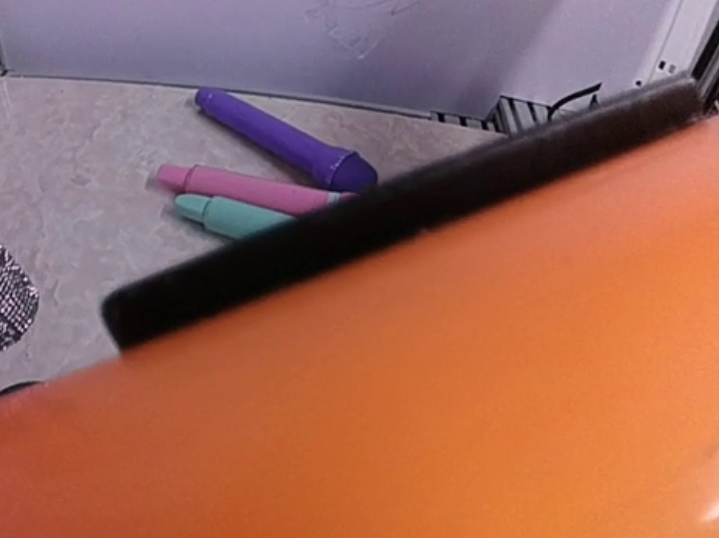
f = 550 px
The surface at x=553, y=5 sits 59.7 cm from the camera.
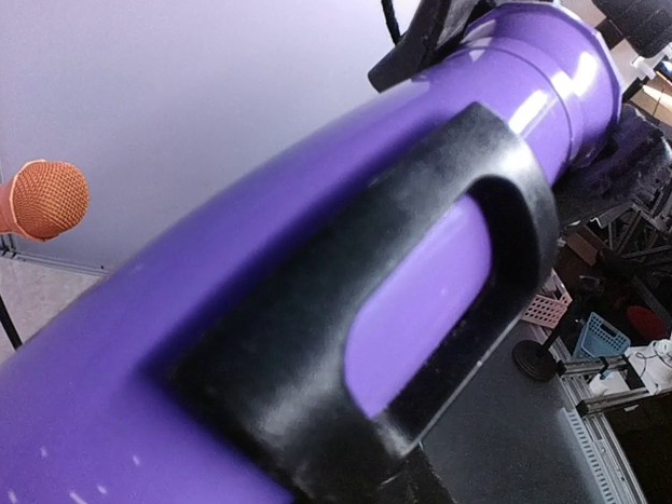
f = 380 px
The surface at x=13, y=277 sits 55.5 cm from the camera.
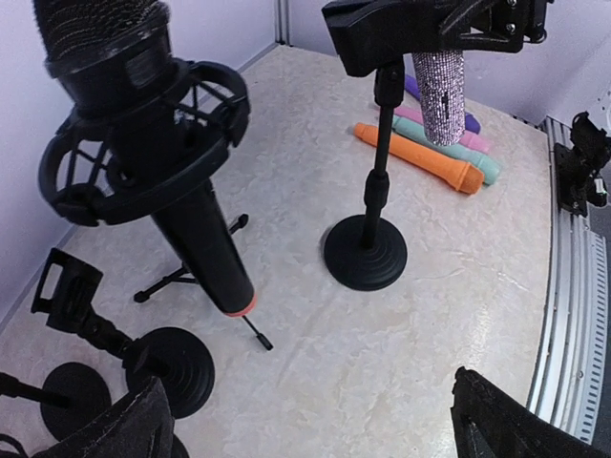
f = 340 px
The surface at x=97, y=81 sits 8.8 cm from the camera.
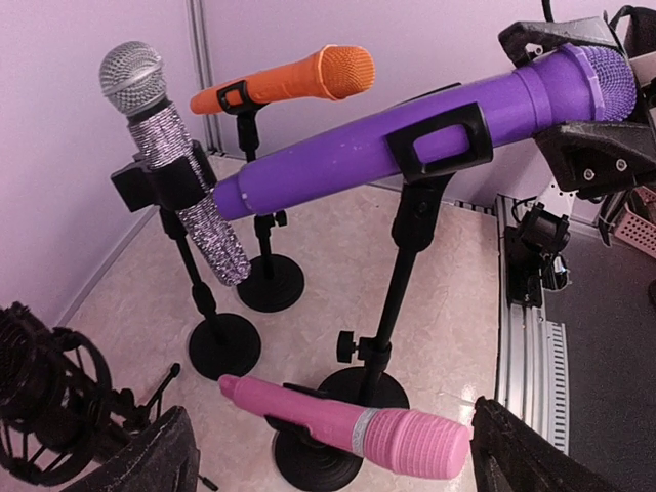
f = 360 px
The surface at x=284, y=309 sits 56.4 cm from the camera.
